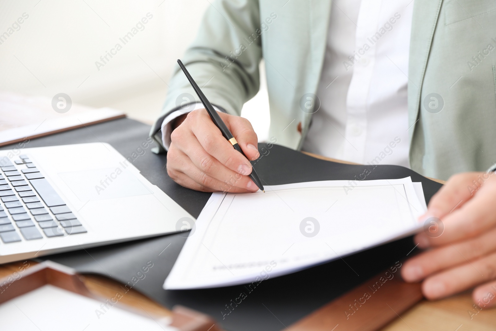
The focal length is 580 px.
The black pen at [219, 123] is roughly 8 millimetres across.
